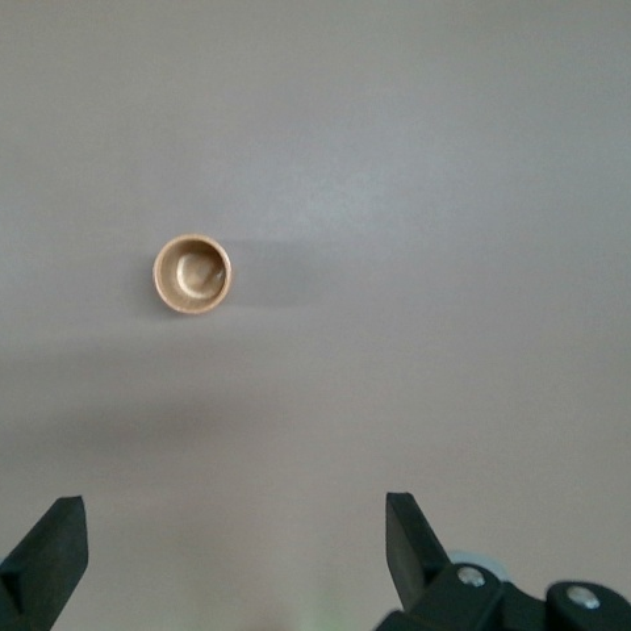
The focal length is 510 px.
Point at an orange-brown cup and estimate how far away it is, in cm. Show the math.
Position in the image: (192, 268)
Edges: (192, 234), (192, 313)
Apparent size = 313 − 234 = 79 px
Real size ≈ 8.9 cm
Depth = focal length × real size / apparent size = 510 × 8.9 / 79 = 57.5 cm
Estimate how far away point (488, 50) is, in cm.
62.5
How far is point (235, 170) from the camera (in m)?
0.63
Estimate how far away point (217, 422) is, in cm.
67.1
